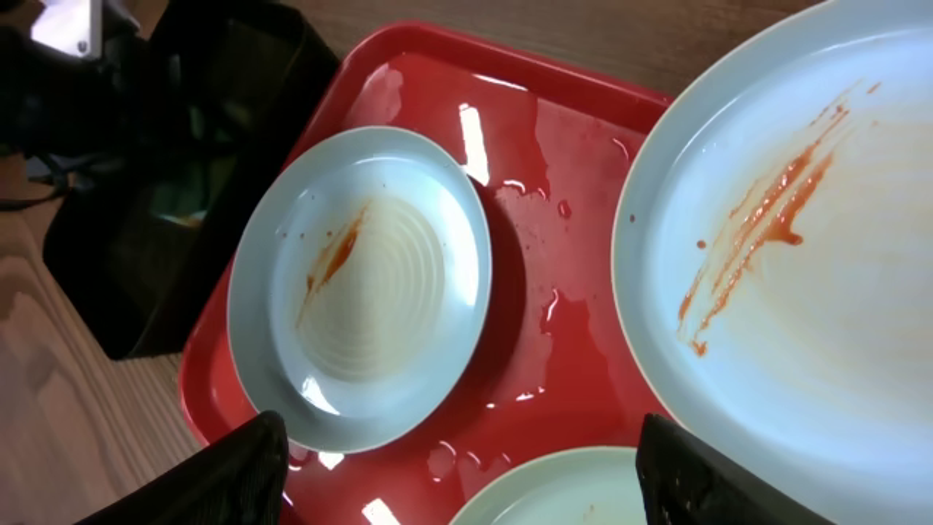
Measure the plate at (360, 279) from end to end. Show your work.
Actual span ≈ 18.2 cm
Edge pixels: (298, 442), (420, 136)
Apparent span = sqrt((420 - 298)^2 + (442 - 136)^2) = 329 px
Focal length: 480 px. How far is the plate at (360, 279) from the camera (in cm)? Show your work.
Depth = focal length * actual span / apparent span = 480 * 18.2 / 329 = 26.6 cm
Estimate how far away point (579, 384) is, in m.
0.218
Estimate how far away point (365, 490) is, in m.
0.254
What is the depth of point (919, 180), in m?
0.167
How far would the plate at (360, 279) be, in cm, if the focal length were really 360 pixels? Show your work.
Depth = focal length * actual span / apparent span = 360 * 18.2 / 329 = 19.9 cm
